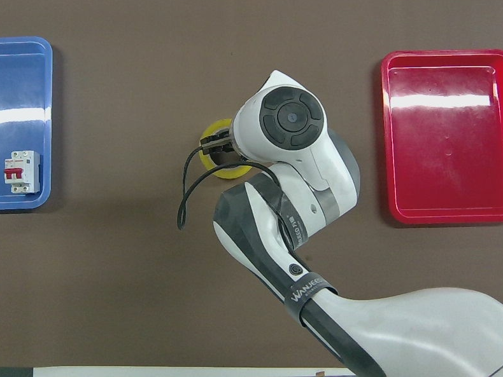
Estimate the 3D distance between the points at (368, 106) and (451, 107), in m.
0.160
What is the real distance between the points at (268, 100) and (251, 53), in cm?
44.7
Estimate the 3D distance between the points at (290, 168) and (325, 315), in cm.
16.2
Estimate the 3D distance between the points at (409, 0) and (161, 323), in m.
0.803
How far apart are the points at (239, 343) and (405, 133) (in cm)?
51.4
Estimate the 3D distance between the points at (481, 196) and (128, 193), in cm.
68.3
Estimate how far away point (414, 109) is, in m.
0.858
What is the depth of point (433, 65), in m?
0.863
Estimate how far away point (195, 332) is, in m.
0.817
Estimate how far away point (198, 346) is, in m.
0.815
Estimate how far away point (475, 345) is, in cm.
33.4
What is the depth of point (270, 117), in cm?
44.9
